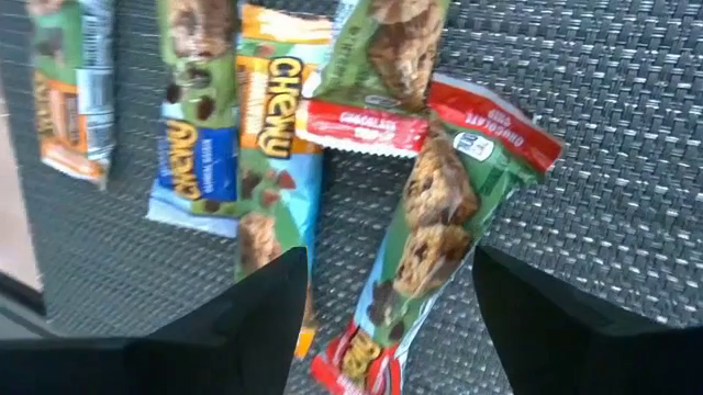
The distance from the red-ended Chewy bar located at column 441, row 229 to the orange-backed Chewy bar located at column 269, row 143 is 6.2 cm.
The additional distance from the camera to the orange-striped bar located at column 71, row 99, beyond the orange-backed Chewy bar located at column 269, row 143, is 2.8 cm.
The red-ended Chewy bar located at column 441, row 229 appears at a camera distance of 10.7 cm.
The depth of the point at column 565, row 221 exceeds that of the point at column 289, row 272 by 3.4 cm.
Seen from the camera, the blue-wrapped Chewy bar located at column 193, row 165 lies at a depth of 13.2 cm.
The z-distance from the camera to the point at column 566, row 18 is 10.0 cm.
The point at column 22, row 153 sits 19.4 cm from the camera.
